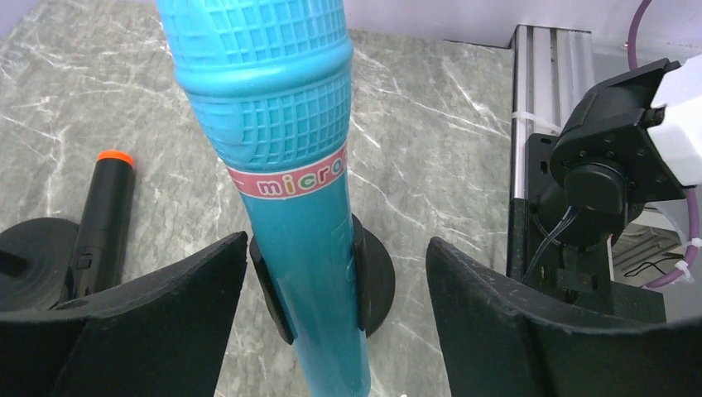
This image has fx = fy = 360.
<question>Depth estimate for the blue shaft seen at (x=290, y=165), please. [inches]</question>
<answer>Roughly 3.6 inches from the viewpoint.</answer>
<question>Depth estimate for the surface at (x=474, y=187), please. [inches]</question>
<answer>Roughly 14.4 inches from the viewpoint.</answer>
<question>Depth estimate for the surface at (x=496, y=38), please. [inches]</question>
<answer>Roughly 19.6 inches from the viewpoint.</answer>
<question>Depth estimate for the surface at (x=359, y=26), please. [inches]</question>
<answer>Roughly 19.7 inches from the viewpoint.</answer>
